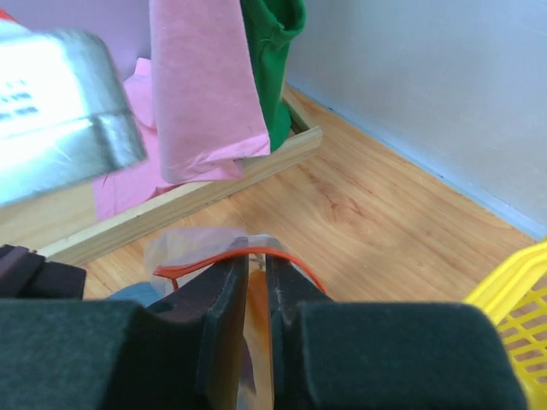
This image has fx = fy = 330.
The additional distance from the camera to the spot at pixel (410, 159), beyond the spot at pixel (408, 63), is 3.7 in.
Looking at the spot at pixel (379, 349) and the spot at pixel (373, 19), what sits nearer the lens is the spot at pixel (379, 349).
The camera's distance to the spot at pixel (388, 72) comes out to 19.4 in.
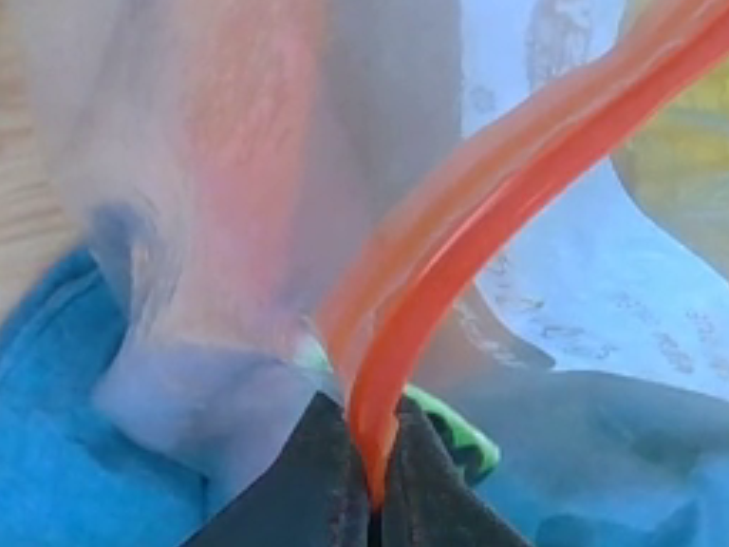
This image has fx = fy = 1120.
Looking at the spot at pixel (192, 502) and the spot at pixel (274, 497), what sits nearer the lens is the spot at pixel (274, 497).
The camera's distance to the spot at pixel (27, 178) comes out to 16.1 in.
